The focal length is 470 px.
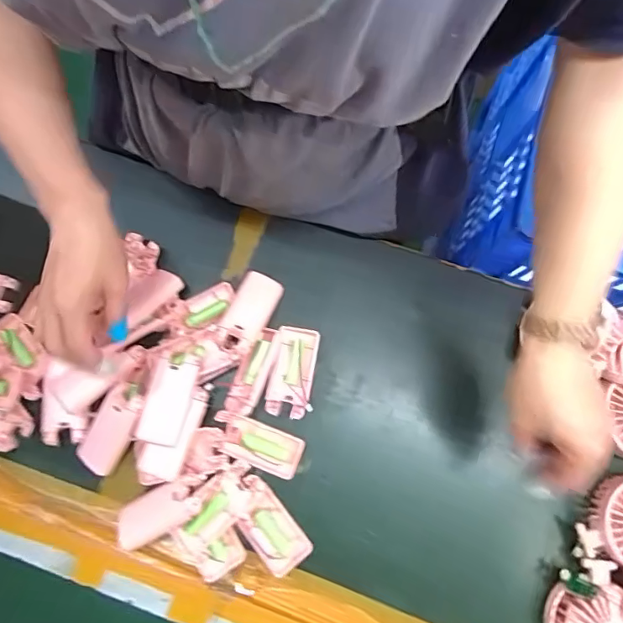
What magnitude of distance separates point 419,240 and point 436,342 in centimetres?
14.4

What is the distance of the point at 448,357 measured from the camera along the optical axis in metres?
0.590

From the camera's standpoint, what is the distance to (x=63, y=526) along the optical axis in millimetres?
457

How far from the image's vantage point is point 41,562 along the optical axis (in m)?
0.454

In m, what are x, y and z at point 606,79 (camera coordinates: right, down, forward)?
(0.185, -0.146, 0.292)

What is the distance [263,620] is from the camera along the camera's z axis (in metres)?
0.454

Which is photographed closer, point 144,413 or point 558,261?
point 558,261

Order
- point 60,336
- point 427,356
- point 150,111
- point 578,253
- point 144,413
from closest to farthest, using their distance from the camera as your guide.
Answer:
point 578,253 → point 150,111 → point 60,336 → point 144,413 → point 427,356

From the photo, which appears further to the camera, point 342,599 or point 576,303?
point 342,599

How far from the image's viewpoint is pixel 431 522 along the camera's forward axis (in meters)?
0.580

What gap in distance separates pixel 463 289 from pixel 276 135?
14.21 inches

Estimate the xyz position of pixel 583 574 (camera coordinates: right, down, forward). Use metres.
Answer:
(0.259, 0.251, 0.456)

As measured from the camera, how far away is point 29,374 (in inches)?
19.35

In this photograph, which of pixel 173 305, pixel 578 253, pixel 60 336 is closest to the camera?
pixel 578 253

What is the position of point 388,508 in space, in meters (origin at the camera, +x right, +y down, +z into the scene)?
(0.097, 0.249, 0.597)

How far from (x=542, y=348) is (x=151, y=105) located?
34.3 centimetres

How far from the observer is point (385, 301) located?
62.9 cm

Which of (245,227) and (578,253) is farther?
(245,227)

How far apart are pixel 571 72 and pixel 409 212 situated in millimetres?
205

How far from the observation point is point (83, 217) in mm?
374

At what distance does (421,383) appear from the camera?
59.5cm

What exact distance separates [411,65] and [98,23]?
0.535 ft

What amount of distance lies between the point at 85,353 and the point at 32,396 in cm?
14.9
